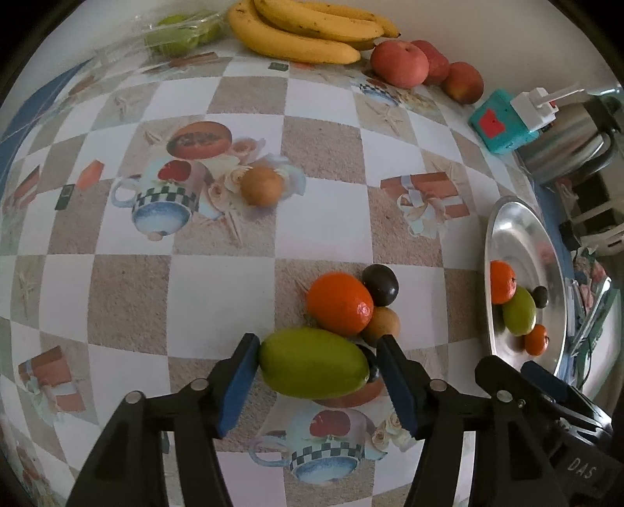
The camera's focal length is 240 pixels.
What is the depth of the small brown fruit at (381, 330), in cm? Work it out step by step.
True span ≈ 2.4 cm
Endpoints: (372, 346), (393, 310)
Span in the image = √((393 − 372)² + (346 − 310)²) = 42 px
Depth = focal length × true span / span in the image = 240 × 2.4 / 42 = 13.7 cm
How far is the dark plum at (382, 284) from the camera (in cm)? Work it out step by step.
True span ≈ 2.6 cm
Endpoints: (371, 264), (392, 302)
Span in the image = √((392 − 371)² + (302 − 264)²) = 43 px
Depth = focal length × true span / span in the image = 240 × 2.6 / 43 = 14.5 cm
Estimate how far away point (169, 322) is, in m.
0.119
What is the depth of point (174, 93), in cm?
14.4
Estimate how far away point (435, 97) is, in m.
0.240
